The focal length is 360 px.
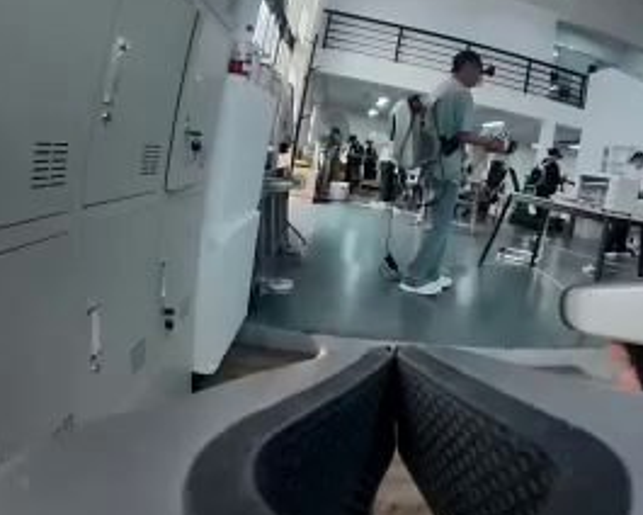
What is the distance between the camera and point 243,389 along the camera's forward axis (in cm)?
9.2

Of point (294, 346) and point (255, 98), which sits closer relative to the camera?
point (255, 98)

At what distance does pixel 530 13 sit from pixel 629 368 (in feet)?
22.50

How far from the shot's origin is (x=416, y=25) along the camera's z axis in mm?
4868

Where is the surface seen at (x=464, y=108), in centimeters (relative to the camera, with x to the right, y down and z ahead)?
(85.1, -87.8, 194.2)

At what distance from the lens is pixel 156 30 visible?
0.59 metres

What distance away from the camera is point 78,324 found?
59.9 centimetres

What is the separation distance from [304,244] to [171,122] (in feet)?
7.39

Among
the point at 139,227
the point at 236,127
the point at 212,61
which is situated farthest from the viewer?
the point at 236,127

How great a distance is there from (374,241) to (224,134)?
2.48m

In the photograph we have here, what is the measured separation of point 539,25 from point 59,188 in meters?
6.84

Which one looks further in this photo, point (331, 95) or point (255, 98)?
point (331, 95)

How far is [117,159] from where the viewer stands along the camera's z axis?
2.008 feet

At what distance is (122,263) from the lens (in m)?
0.72

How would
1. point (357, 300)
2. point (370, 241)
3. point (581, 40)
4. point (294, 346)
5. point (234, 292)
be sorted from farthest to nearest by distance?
1. point (581, 40)
2. point (370, 241)
3. point (357, 300)
4. point (294, 346)
5. point (234, 292)

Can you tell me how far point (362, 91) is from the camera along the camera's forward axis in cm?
503.9

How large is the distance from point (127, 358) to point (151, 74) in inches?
23.59

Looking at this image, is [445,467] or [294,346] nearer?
[445,467]

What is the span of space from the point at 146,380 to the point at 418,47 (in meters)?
5.70

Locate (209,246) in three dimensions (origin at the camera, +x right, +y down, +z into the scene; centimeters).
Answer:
(-35.5, -2.8, 117.6)

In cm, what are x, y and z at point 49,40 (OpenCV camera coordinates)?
(-35.4, -24.7, 36.3)

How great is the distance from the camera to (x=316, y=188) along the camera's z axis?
4939mm

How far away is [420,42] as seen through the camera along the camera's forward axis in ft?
16.09
